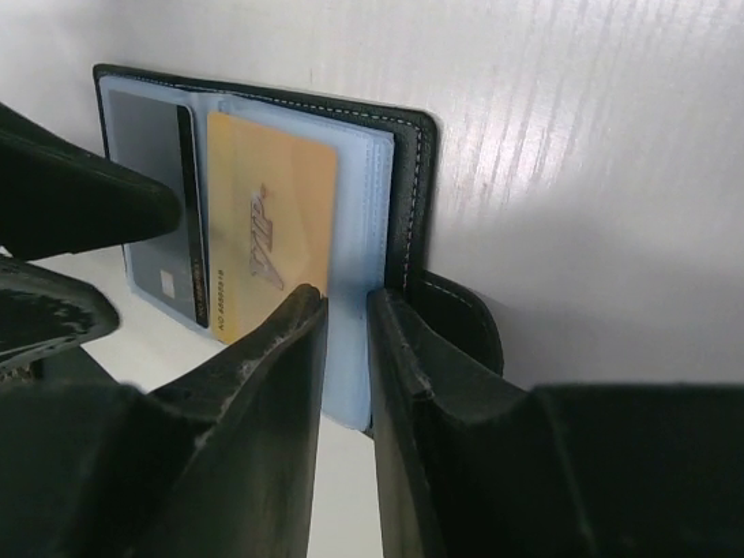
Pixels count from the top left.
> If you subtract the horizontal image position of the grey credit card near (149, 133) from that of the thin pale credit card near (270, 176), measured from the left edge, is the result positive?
yes
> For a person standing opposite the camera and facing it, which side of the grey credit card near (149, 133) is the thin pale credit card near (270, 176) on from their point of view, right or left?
left
